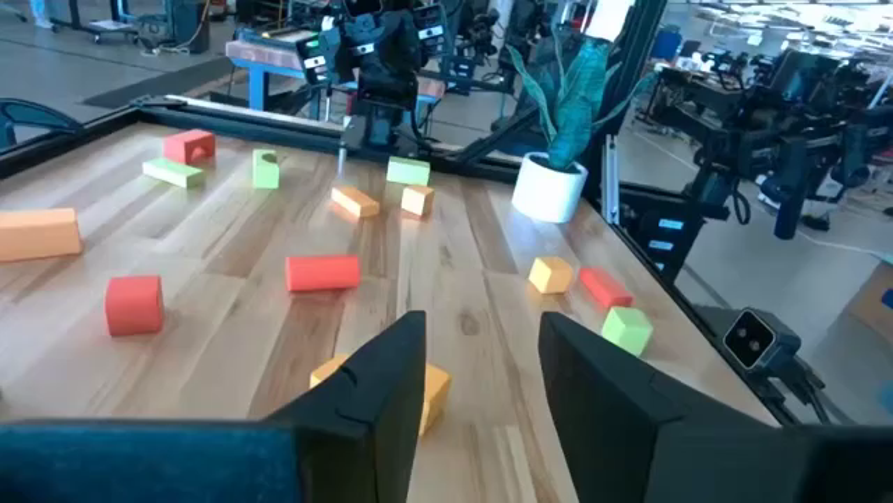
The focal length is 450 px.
[INFO] the red cube at pixel (134,302) offset from the fingertips along pointing direction: 17.8 centimetres.
[INFO] range to the yellow-green block at pixel (628,329) from gripper tips: 32.7 centimetres.
[INFO] the orange block at pixel (38,232) offset from the fingertips along pointing direction: 24.2 centimetres.
[INFO] left or right from the fingertips to the red cube at pixel (134,302): Left.
[INFO] hand lateral shift for the orange block at pixel (38,232): 33.8 centimetres left.
